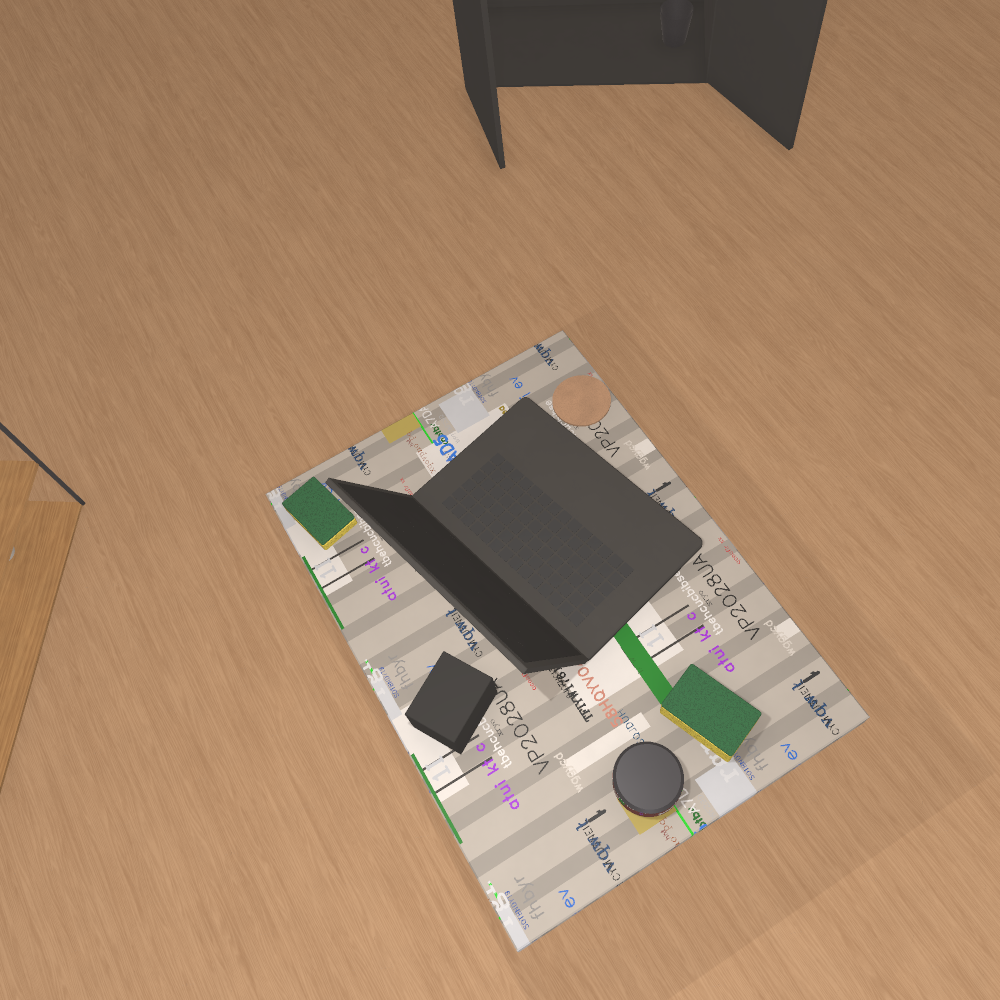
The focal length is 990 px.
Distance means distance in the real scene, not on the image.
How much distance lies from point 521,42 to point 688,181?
2.188 ft

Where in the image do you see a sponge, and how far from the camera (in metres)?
(319,513), 1.388 metres

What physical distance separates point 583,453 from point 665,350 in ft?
2.901

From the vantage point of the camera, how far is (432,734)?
4.024 ft

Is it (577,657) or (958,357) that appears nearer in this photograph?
(577,657)

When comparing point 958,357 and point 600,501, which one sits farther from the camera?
point 958,357

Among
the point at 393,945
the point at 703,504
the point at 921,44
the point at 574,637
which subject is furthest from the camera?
the point at 921,44

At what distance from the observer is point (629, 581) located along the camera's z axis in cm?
131.6

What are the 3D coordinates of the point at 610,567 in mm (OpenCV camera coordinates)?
(149, 91, 1326)

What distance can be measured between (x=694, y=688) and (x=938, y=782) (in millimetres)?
812

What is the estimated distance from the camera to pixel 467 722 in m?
1.200

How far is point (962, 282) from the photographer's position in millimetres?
2222

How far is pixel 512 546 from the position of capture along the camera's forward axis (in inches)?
53.24

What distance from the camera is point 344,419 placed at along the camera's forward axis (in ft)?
7.235

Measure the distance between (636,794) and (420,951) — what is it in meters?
0.753

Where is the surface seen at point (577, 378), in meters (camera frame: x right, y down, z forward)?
(0.116, -0.182, 1.473)

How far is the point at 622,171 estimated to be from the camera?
2.455 m

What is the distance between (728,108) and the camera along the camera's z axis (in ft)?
8.260
